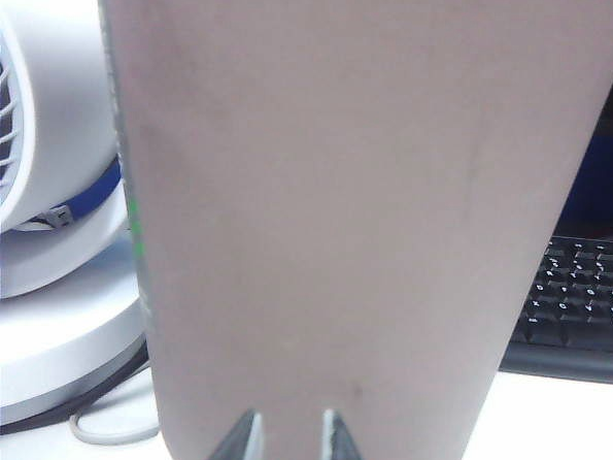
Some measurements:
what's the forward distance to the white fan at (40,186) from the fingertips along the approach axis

160 mm

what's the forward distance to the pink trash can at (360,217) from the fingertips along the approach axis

40 mm

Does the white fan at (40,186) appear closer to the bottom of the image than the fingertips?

no

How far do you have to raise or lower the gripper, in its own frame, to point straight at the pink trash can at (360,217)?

24 mm up

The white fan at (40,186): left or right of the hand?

left

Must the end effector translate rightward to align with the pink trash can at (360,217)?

yes

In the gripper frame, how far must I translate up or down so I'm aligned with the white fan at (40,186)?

21 mm down

